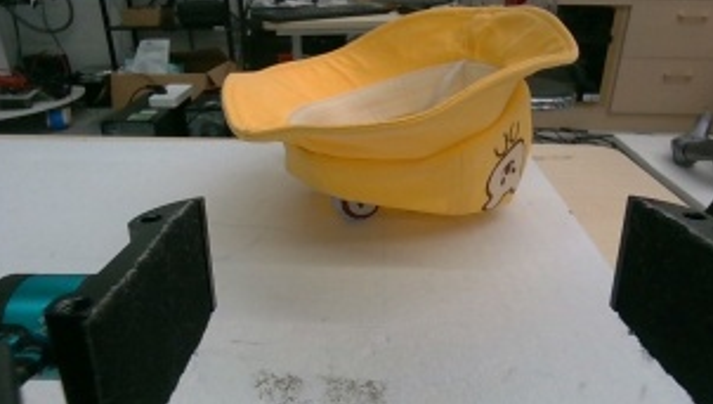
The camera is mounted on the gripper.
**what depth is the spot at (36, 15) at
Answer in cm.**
294.6 cm, roughly.

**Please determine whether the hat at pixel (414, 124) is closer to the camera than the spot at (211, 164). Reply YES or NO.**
YES.

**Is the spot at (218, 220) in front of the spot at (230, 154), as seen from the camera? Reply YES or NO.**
YES.

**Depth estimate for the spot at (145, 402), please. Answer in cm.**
About 7.5 cm from the camera.

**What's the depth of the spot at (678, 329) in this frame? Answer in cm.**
Somewhere near 8.4 cm.

